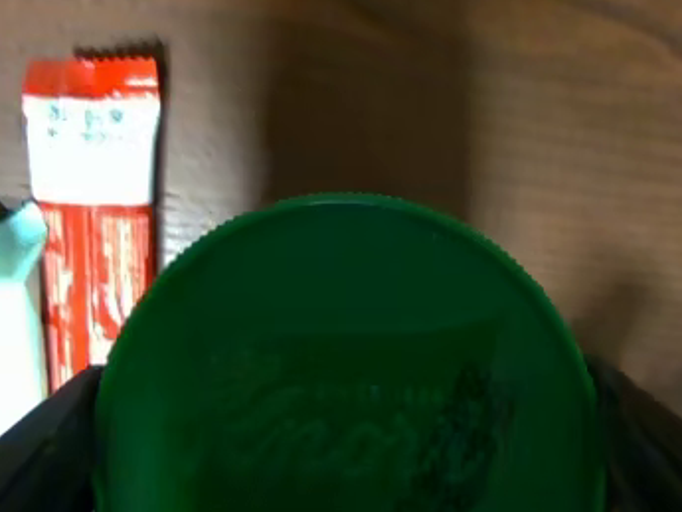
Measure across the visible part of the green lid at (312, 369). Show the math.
Real size ~ 5.9 cm
Edges: (105, 369), (584, 369)
Size in pixels = 584 - 105 = 479 px
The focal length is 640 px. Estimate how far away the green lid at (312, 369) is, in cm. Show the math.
Depth = focal length * real size / size in pixels = 640 * 5.9 / 479 = 7.9 cm
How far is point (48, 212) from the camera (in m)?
0.15
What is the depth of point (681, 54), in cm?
17.3
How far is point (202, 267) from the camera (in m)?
0.08
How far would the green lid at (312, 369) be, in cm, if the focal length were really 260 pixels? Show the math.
Depth = focal length * real size / size in pixels = 260 * 5.9 / 479 = 3.2 cm
